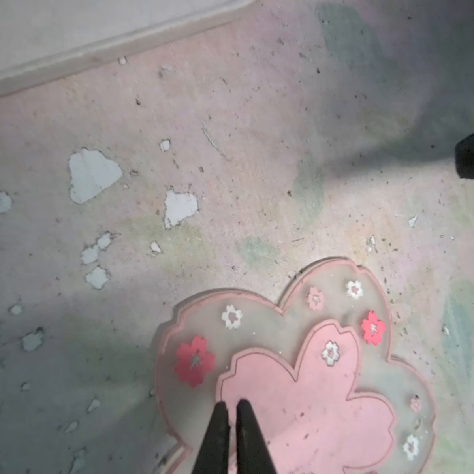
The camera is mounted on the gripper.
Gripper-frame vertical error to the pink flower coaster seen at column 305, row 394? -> 2.4 cm down
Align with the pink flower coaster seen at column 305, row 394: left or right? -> Right
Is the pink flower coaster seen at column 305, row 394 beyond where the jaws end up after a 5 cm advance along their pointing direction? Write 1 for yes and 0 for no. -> 0
